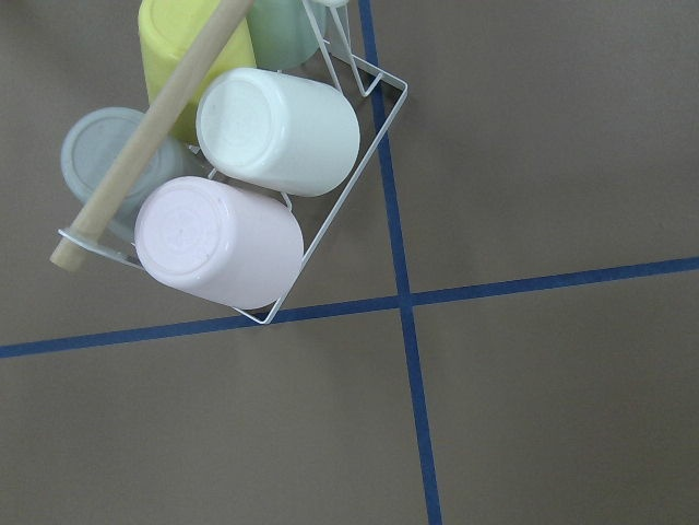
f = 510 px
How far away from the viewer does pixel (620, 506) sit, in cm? 36.7
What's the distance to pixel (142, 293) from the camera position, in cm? 41.7
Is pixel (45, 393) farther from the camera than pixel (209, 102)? Yes.
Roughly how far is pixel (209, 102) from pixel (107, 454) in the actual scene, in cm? 29.4
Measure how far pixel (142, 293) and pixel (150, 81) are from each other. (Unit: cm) 19.0
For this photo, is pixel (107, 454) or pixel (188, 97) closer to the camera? pixel (188, 97)
